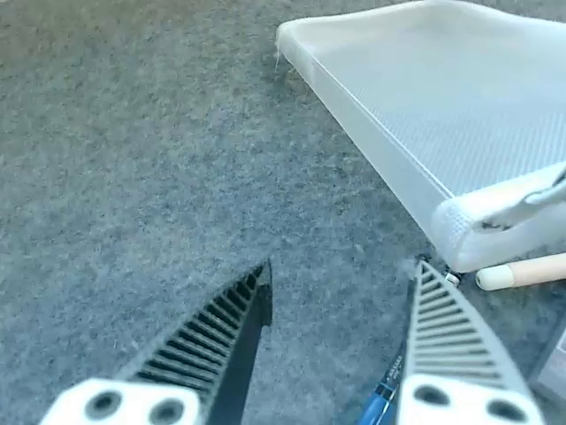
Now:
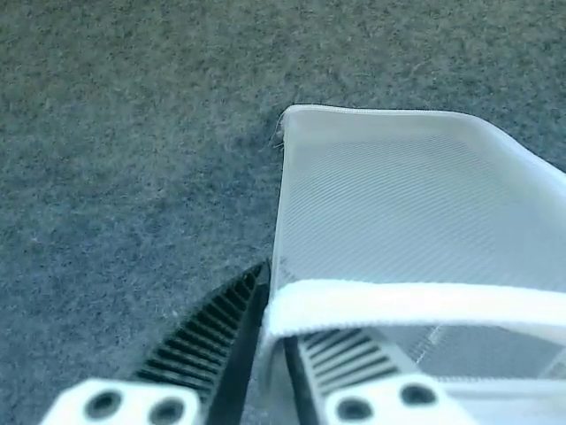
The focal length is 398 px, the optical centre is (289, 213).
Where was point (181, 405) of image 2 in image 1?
on the gripper
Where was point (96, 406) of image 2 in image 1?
on the gripper
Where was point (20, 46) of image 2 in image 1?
out of view
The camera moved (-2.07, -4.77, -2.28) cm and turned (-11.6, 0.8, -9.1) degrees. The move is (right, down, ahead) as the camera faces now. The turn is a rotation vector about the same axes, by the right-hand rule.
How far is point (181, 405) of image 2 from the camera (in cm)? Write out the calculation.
In image 1: it moves with the camera, so can't triangulate
Depth ≈ 7.4 cm
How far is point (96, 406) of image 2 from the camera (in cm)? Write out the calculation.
In image 1: it moves with the camera, so can't triangulate
Depth ≈ 7.3 cm
